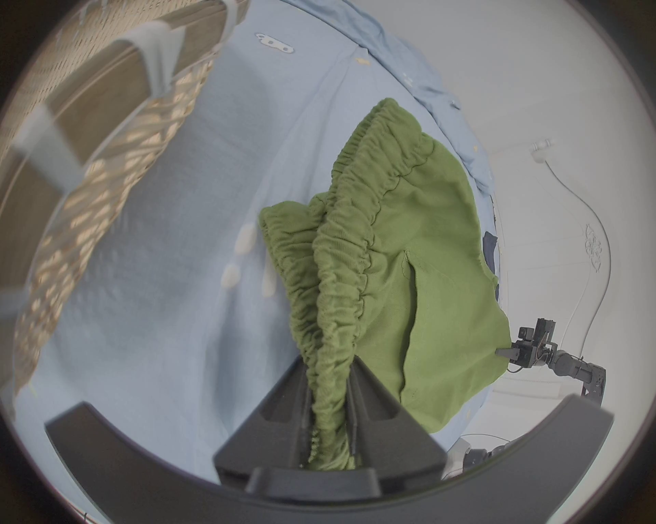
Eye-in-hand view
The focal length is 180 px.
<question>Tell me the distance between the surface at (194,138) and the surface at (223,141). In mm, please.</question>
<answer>18 millimetres</answer>
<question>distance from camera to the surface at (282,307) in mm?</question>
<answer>95 millimetres</answer>
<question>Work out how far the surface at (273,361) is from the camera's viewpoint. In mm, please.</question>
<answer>88 millimetres</answer>
